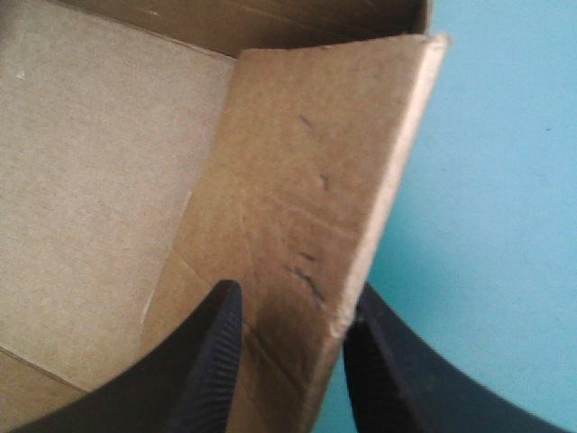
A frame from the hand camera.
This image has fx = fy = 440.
hey which is further back, the spot at pixel (544, 75) or the spot at pixel (29, 187)
The spot at pixel (29, 187).

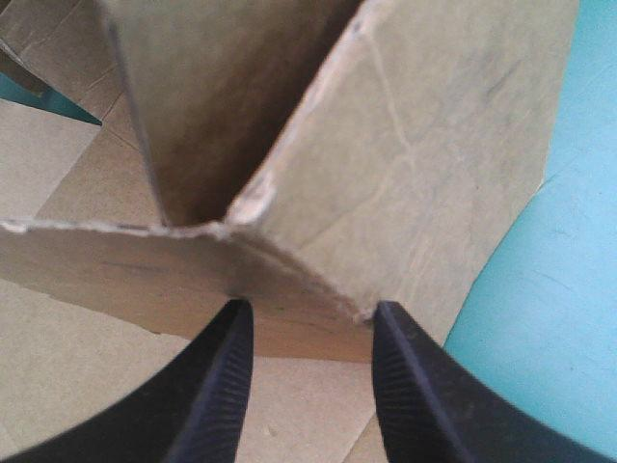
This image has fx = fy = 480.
hey which is further back, the spot at pixel (167, 415) or the spot at pixel (440, 349)
The spot at pixel (440, 349).

